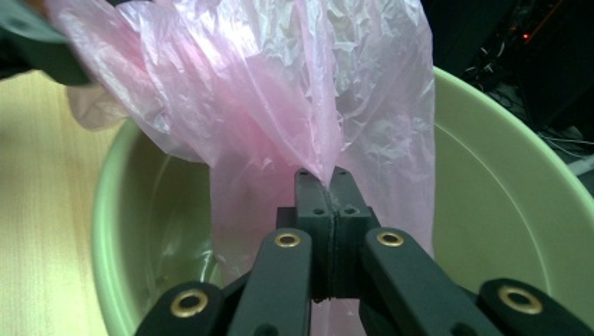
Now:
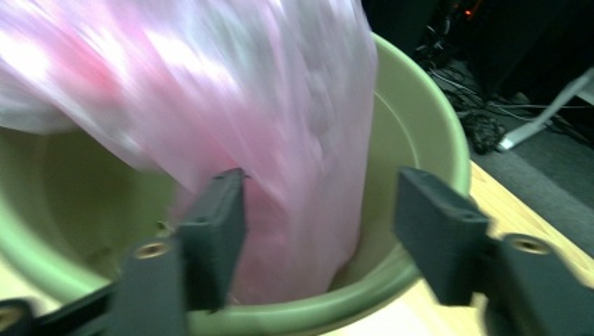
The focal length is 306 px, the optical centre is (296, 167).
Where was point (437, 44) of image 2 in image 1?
[488, 66]
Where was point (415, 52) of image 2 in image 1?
[464, 73]
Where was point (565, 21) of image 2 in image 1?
out of view
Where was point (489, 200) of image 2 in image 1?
hidden
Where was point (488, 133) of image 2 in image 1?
hidden
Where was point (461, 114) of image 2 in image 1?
hidden
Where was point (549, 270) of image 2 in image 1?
on the gripper
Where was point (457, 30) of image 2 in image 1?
[510, 53]
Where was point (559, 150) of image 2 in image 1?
out of view
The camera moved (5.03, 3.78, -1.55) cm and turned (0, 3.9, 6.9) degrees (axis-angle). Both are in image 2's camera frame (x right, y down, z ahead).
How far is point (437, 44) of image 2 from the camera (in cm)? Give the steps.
In image 1: (488, 66)
Lens distortion: small
Corrected for the turn = (488, 66) rotated by (0, -3.9, -6.9) degrees = (447, 50)
Shift in x = 447 - 437 = 10 px
Pixels from centre = 447 - 296 = 151 px
Depth = (focal length * move right - pixels from centre * move ahead) / shift = (306 * 5.03 - 151 * (-1.55)) / 10 = (1539.18 - (-234.05)) / 10 = 1773.23 / 10 = 177.3 cm
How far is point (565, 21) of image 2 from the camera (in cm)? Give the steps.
In image 1: out of view, so can't triangulate
Estimated depth ≈ 127.5 cm
